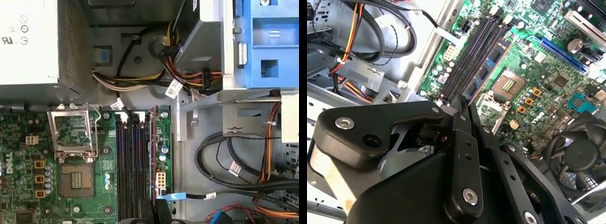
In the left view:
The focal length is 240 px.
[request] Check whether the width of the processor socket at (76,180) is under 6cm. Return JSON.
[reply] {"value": true}
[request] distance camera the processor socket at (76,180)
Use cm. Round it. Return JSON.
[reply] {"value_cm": 30}
